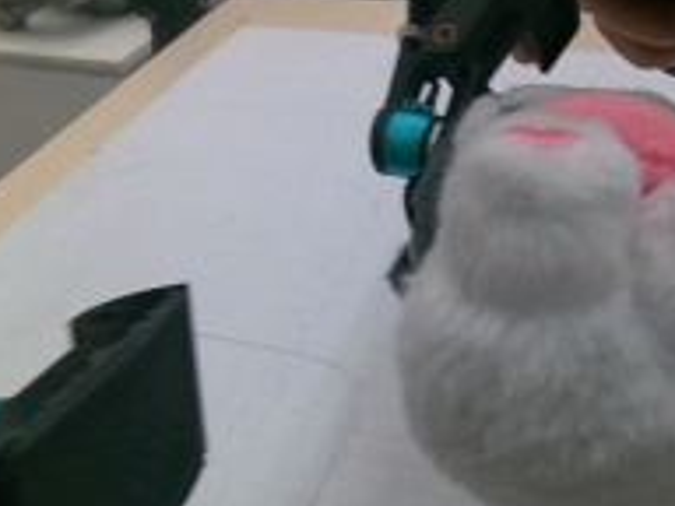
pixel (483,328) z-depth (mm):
84
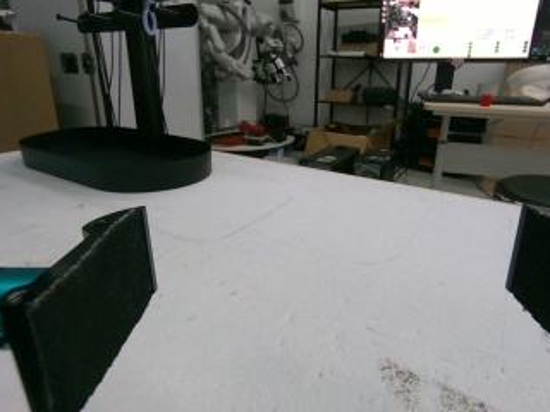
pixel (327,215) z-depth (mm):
351
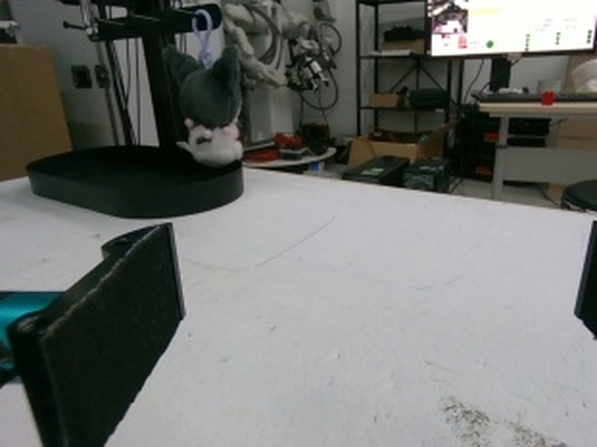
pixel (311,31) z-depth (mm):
2983
